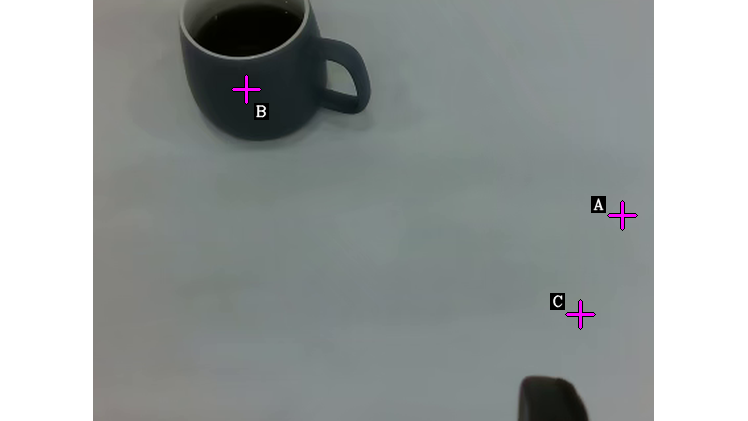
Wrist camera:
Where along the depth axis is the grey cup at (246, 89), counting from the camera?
Roughly 509 mm from the viewpoint.
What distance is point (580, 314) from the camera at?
Roughly 499 mm.
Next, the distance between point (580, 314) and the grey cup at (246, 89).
Straight line: 253 mm.
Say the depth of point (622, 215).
Approximately 532 mm.
